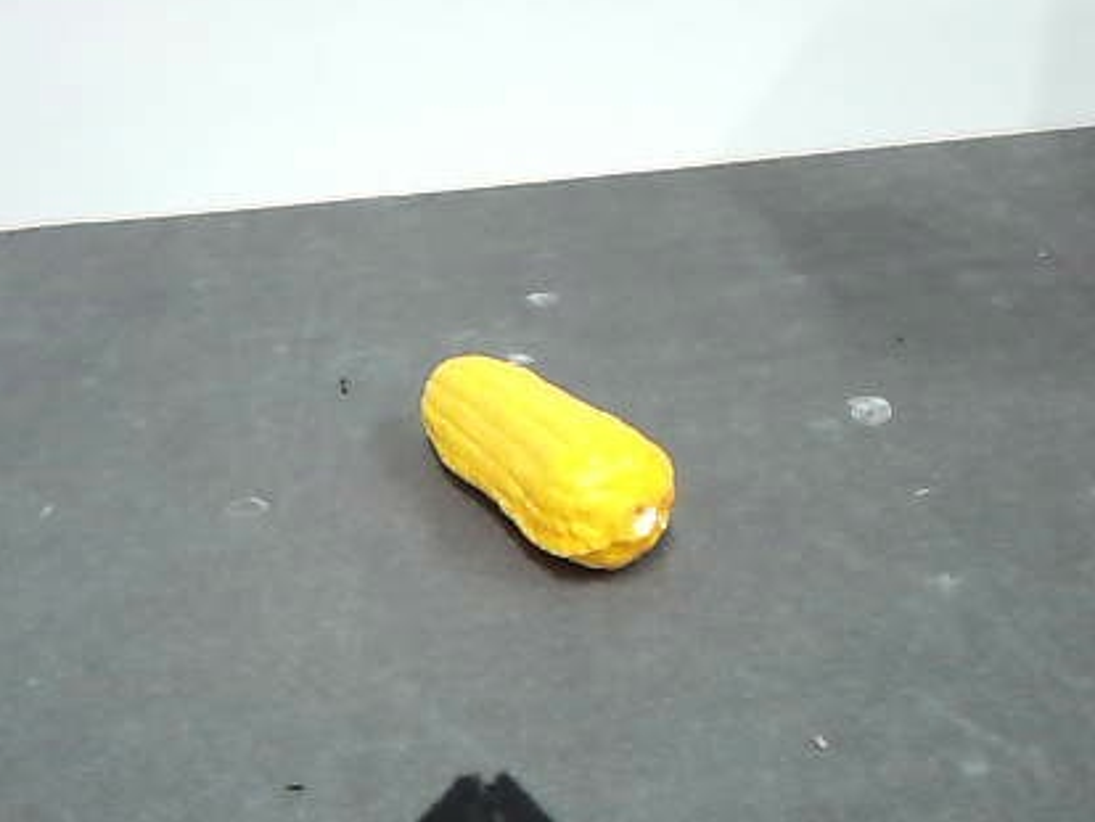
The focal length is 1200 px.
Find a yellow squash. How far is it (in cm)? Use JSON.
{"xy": [564, 466], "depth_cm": 35.7}
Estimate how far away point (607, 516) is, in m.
0.350
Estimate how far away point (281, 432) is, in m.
0.472
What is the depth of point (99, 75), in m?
0.687
